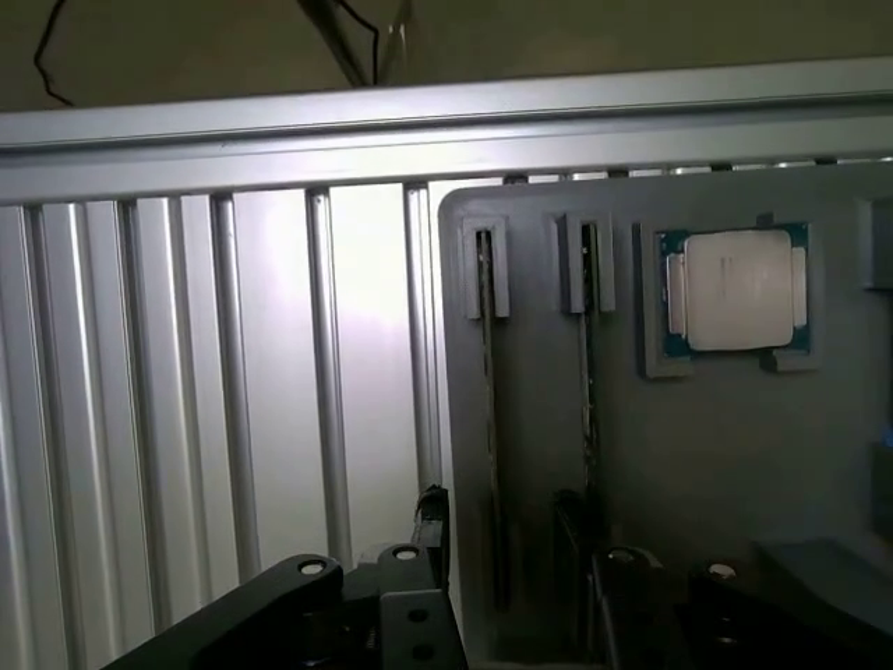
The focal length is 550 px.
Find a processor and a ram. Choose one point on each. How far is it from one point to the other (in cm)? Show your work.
Processor: at (737, 289), depth ≈ 19.2 cm
Ram: at (490, 418), depth ≈ 19.7 cm
Offset across the image ≈ 9.8 cm
Depth offset = 19.7 − 19.2 = 0.5 cm
Total distance = √(offset across the image² + depth offset²) = √(9.8² + 0.5²) = 9.8 cm
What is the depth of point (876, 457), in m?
0.204
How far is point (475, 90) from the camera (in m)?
0.212
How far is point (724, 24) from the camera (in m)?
1.050
